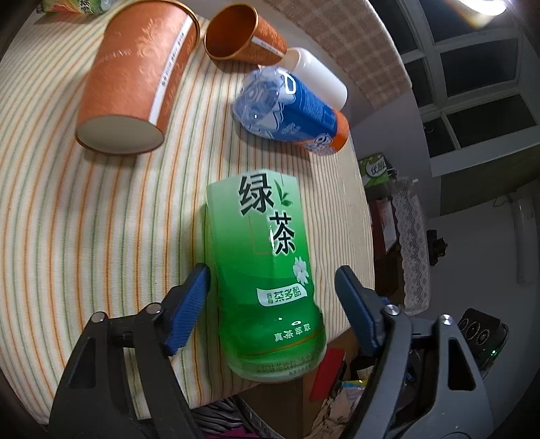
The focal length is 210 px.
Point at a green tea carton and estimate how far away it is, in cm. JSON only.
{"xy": [272, 336], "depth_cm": 8.8}
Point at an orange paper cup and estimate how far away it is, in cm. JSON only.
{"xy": [128, 99], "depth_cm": 6.4}
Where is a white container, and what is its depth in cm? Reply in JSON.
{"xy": [299, 61], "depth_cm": 18.9}
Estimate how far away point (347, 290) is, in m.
0.096
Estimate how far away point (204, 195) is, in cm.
14.4
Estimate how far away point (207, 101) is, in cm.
16.0
